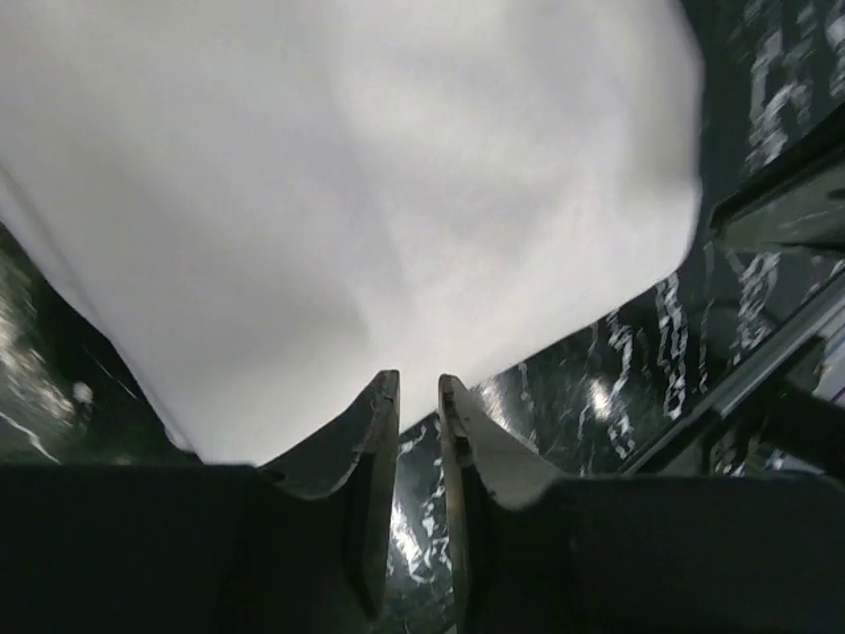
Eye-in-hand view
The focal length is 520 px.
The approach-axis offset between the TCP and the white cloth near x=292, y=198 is 8.0 centimeters.
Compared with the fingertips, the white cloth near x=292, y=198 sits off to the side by 4.9 centimeters to the left.
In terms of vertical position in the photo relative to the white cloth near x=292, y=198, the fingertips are further down.
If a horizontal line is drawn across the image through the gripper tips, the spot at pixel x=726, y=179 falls above it.
